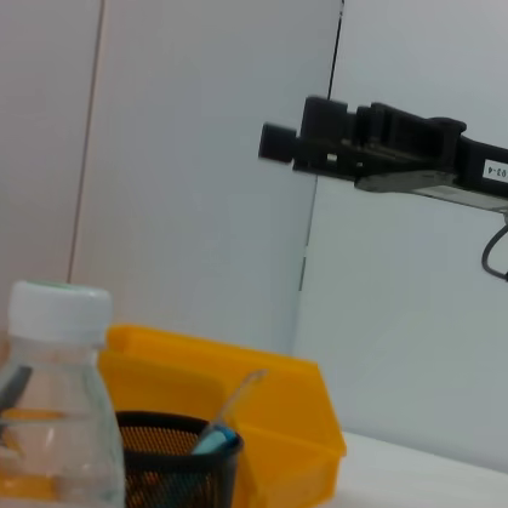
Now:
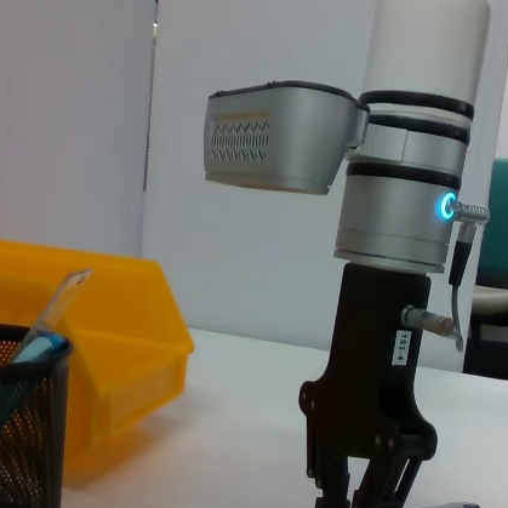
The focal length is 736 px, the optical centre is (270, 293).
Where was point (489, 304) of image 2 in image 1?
out of view
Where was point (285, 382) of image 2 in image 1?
[435, 496]
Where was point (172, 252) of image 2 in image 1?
[322, 352]
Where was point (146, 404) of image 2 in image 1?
[299, 505]
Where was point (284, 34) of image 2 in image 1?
hidden
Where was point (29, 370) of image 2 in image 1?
[204, 462]
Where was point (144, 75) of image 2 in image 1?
[308, 184]
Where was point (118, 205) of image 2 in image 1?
[274, 304]
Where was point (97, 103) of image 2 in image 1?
[264, 209]
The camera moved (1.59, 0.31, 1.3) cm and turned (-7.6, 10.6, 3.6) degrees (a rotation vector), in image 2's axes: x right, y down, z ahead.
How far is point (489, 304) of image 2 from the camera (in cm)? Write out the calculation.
In image 1: out of view, so can't triangulate
Depth by eye ≈ 157.0 cm
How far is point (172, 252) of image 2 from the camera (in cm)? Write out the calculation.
In image 1: (322, 352)
Lens distortion: small
With the camera's turn undone = (322, 352) rotated by (7.6, -10.6, -3.6) degrees = (186, 255)
Disparity in x = 186 − 172 = 14 px
Pixels from centre = 186 − 270 = -84 px
Depth = (focal length × move right − pixels from centre × move ahead) ÷ disparity = (736 × 1.59 − (-84) × 1.3) ÷ 14 = (1170.24 − (-109.2)) ÷ 14 = 1279.44 ÷ 14 = 91.4 cm
